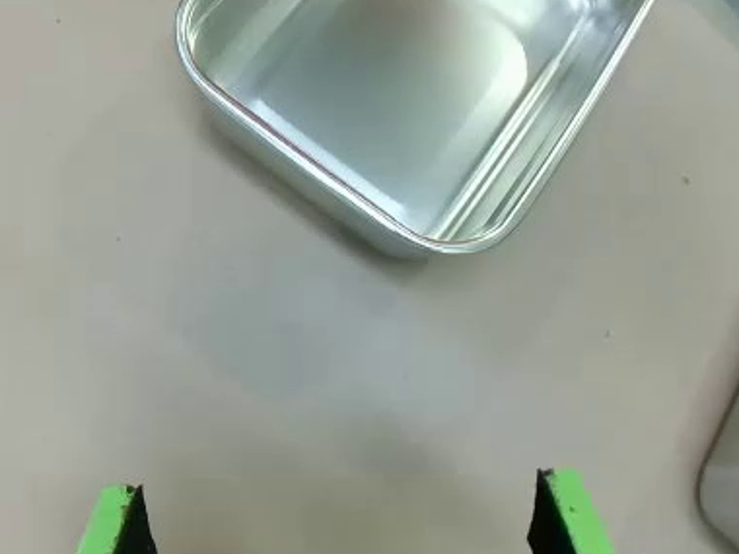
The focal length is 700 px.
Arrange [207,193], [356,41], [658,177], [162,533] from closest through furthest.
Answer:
[162,533] → [207,193] → [356,41] → [658,177]

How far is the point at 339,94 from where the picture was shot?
0.885 feet

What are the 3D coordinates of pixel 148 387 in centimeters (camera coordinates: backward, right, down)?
(-23.6, -7.7, 3.9)

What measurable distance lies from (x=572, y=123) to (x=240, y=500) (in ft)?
0.571

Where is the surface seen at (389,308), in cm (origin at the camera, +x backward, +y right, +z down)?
(-26.0, 0.8, 1.1)

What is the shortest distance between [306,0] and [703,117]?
0.635 feet

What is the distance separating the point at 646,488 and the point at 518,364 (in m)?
0.081

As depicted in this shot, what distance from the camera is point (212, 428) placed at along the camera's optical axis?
0.239 metres

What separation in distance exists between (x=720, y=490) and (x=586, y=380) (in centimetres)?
7.6

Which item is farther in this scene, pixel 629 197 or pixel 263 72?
pixel 629 197

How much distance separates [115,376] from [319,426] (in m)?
0.075

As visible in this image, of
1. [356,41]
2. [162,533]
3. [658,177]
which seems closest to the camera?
[162,533]

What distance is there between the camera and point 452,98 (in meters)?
0.279

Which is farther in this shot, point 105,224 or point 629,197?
point 629,197

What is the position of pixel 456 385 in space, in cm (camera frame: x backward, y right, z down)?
(-26.1, 3.3, 4.1)

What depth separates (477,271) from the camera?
270 millimetres

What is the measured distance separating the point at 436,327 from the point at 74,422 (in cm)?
13.7

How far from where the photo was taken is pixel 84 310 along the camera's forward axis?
0.235m

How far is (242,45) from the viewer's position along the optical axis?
0.849 feet

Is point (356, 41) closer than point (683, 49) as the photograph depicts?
Yes

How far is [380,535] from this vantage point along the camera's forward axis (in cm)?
24.6

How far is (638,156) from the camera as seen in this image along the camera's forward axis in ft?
0.970

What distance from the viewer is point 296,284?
0.254 meters
